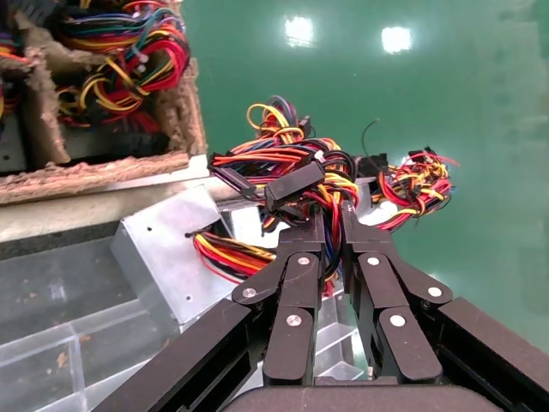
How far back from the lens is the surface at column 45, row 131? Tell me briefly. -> Measured from the camera, the surface at column 45, row 131 is 298 millimeters away.
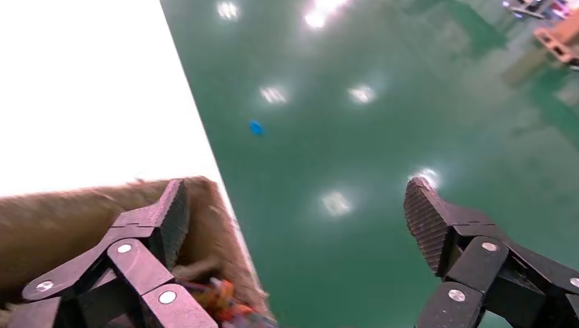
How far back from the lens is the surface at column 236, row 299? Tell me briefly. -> Measured from the camera, the surface at column 236, row 299 is 299 millimeters away.
